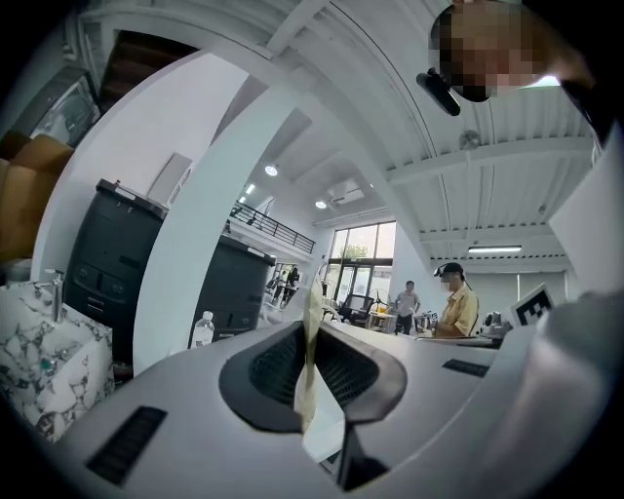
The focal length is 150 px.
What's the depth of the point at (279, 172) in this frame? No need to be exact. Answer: Maybe 5.95 metres.
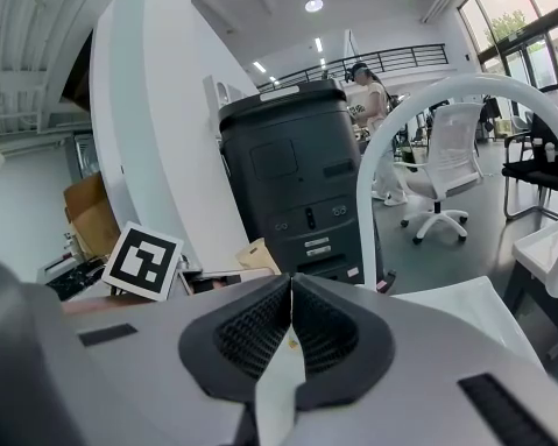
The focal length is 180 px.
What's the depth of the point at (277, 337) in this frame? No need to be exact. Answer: Maybe 0.10 metres.
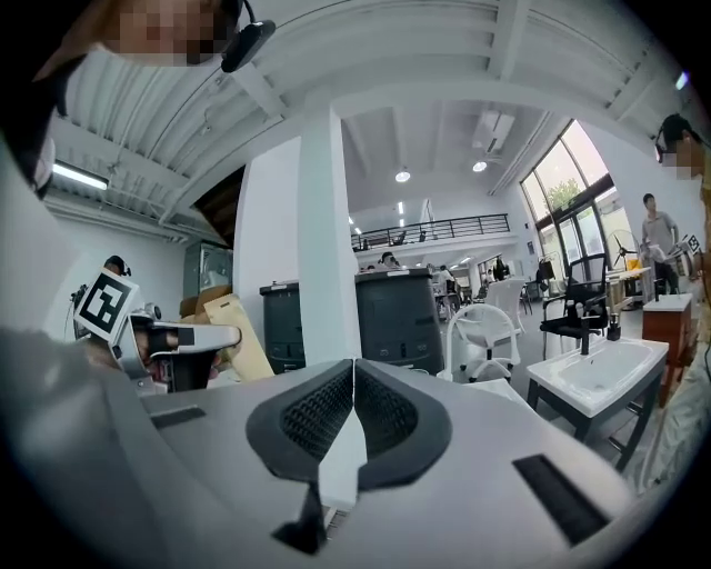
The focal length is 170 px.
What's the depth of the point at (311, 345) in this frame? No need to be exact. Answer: Maybe 0.70 metres.
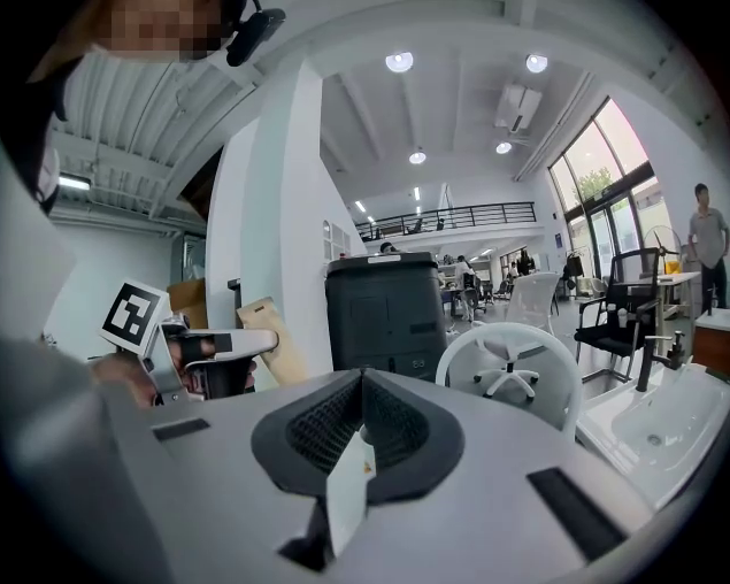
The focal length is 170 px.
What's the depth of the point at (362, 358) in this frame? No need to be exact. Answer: Maybe 0.70 metres.
